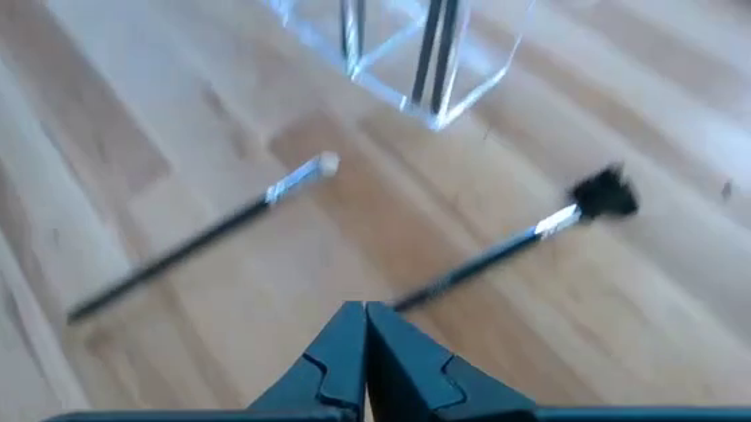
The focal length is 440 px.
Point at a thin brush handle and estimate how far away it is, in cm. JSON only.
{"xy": [432, 19], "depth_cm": 19.6}
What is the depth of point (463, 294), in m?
0.188
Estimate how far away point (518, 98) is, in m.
0.225
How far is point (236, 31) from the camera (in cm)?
26.0
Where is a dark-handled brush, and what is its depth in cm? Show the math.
Position in the image: (322, 167)
Opposite edges: (70, 313), (338, 158)
Span in the image = √((338 - 70)² + (313 - 158)²) = 310 px
Actual span ≈ 14.6 cm
Distance from the camera = focal length · actual span / span in the image = 440 · 14.6 / 310 = 20.7 cm
